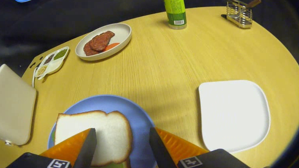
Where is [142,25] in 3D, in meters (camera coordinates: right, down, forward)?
(-0.015, -0.247, 0.440)

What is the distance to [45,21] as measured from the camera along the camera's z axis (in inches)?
16.35

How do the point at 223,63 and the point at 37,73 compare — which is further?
the point at 37,73

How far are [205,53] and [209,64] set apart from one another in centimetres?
4.0

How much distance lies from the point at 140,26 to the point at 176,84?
318 mm

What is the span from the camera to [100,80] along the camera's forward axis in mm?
298

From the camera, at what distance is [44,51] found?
1.834 ft

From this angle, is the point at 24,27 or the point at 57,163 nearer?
the point at 57,163

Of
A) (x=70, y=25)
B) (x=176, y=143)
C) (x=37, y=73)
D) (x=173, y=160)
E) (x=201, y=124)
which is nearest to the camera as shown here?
(x=173, y=160)

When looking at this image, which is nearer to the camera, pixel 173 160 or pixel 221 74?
pixel 173 160

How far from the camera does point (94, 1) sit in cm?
41.8

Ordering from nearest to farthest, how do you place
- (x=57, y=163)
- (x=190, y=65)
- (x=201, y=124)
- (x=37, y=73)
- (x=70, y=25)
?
(x=57, y=163), (x=201, y=124), (x=190, y=65), (x=37, y=73), (x=70, y=25)

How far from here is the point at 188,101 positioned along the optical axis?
0.222 metres

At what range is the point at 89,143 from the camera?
0.375 ft

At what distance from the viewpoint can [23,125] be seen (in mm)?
181

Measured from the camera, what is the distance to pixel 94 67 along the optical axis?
336 millimetres

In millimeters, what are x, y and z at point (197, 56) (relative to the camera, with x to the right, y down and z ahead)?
(115, -71, 285)

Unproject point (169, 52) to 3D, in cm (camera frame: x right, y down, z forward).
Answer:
(5.0, -9.0, 31.6)

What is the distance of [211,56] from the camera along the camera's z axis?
0.276 m

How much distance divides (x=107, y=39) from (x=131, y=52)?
11.7 centimetres

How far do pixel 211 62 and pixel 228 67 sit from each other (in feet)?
0.135

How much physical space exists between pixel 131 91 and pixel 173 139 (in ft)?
0.526

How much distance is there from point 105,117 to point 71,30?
0.578 m
